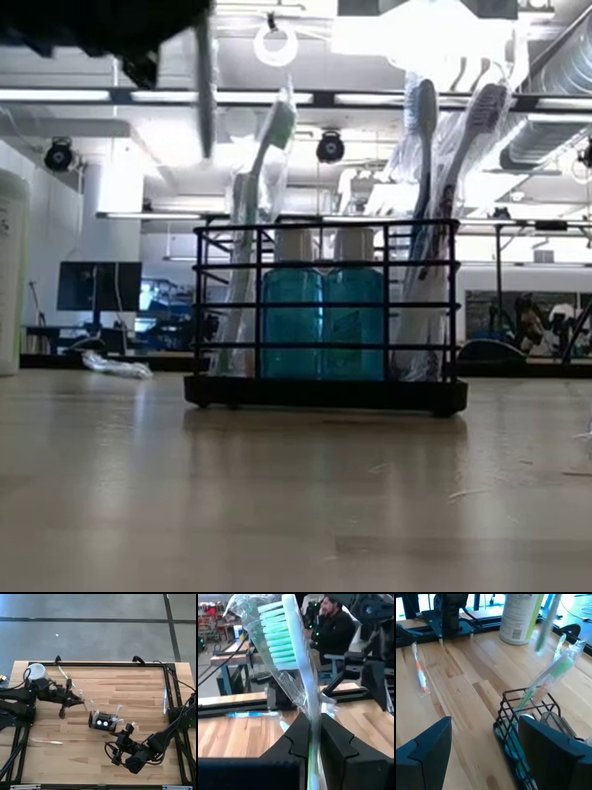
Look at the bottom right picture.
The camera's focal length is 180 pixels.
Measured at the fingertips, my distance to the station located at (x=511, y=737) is 6.8 inches.
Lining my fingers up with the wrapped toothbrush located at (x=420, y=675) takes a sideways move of 5.4 inches to the left.
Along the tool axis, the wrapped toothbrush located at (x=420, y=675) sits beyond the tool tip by 12.7 inches.
